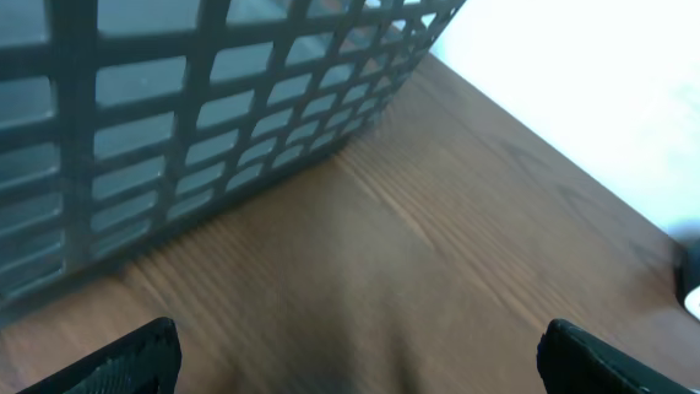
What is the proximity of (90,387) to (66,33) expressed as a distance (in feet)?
0.24

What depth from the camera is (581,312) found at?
14.01 inches

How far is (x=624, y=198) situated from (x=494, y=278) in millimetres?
353

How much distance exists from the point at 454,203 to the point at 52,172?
0.33 m

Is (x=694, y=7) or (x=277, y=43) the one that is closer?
(x=277, y=43)

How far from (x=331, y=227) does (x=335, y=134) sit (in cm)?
7.0

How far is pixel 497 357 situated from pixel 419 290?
0.07 meters

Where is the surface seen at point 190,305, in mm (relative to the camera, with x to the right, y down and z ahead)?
(-89, 60, 222)

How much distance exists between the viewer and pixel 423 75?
54.3cm

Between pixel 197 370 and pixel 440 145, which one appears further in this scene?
pixel 440 145

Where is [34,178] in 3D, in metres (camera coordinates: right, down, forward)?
(-0.090, -0.005, 0.114)

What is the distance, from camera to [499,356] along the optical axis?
0.938 feet

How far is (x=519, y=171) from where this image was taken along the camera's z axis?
47.8cm

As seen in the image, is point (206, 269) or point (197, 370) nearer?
point (197, 370)

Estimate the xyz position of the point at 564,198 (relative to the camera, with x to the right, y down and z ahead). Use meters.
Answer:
(0.265, 0.001, 0.484)

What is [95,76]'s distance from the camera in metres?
0.10

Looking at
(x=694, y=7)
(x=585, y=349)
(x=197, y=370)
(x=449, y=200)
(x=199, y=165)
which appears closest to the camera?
(x=585, y=349)

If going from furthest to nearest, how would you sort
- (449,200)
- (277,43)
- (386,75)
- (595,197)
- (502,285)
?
(595,197), (449,200), (502,285), (386,75), (277,43)

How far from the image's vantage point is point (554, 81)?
0.54 meters

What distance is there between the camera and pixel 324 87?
0.21m

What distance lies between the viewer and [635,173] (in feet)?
1.76

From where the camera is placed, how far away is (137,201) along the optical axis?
0.573 ft

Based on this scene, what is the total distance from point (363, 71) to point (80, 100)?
0.16 metres
